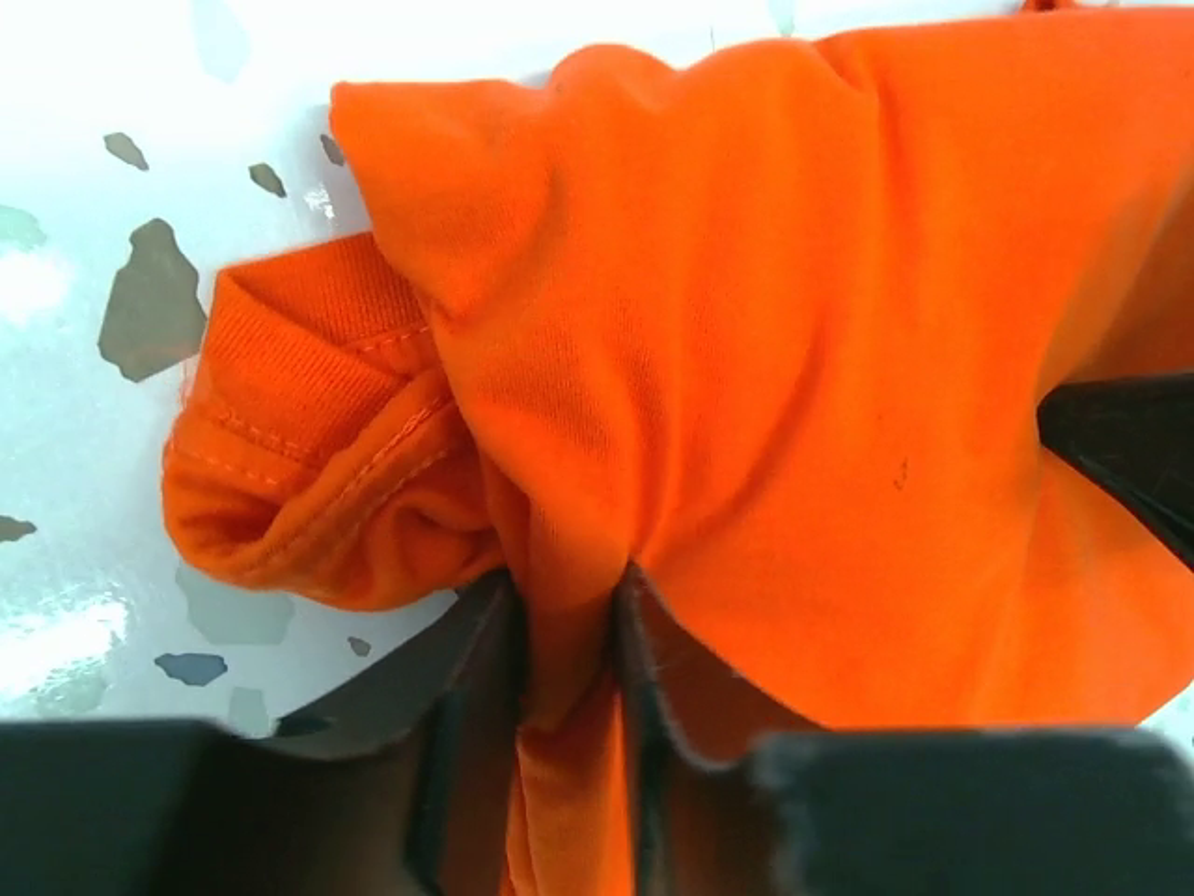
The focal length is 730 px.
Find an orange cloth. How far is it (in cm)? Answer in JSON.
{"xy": [728, 322], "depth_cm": 13.1}
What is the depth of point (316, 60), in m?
0.117
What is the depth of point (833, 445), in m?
0.145
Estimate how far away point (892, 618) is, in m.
0.159
